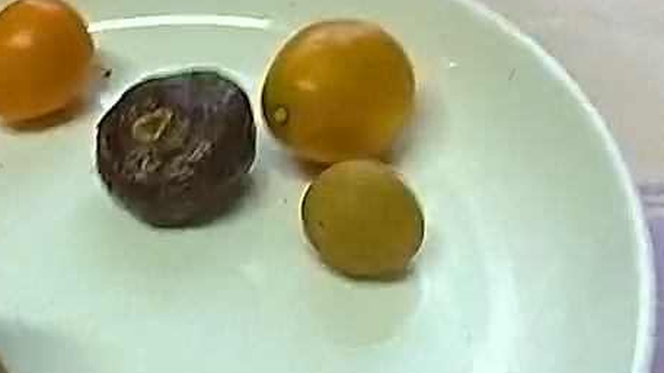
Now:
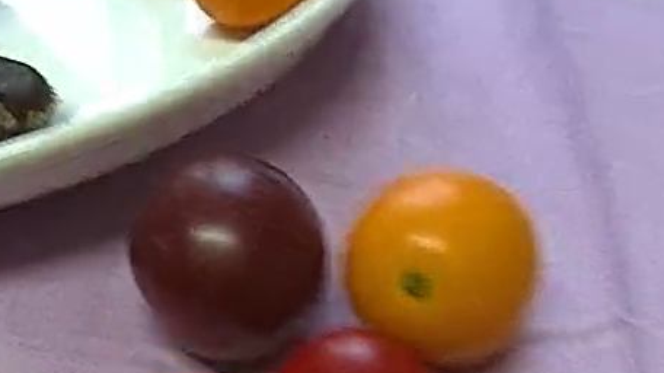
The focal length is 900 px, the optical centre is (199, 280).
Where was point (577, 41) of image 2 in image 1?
out of view
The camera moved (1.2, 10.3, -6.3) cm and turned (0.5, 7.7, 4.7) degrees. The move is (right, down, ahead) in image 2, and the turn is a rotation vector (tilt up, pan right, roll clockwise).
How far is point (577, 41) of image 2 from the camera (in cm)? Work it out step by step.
In image 1: out of view, so can't triangulate
Depth ≈ 22.8 cm
